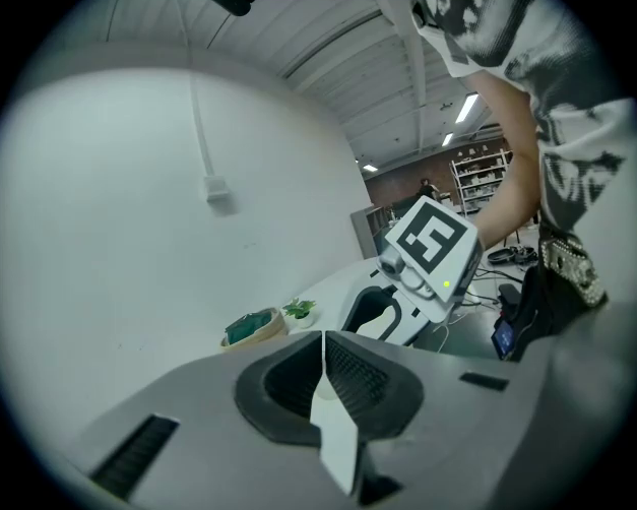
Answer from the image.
Looking at this photo, would you say point (459,273) is nearer to the camera than point (228,264)? True or false?
Answer:
True.
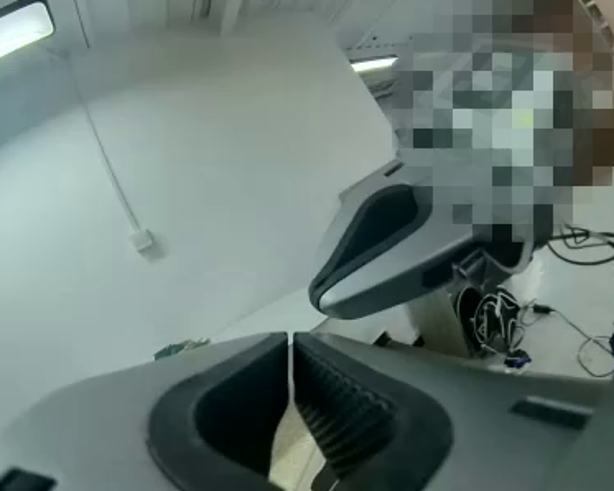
Looking at this photo, would you say point (349,98) is nearer to the camera than point (65,150)? True or false?
Answer:
False.
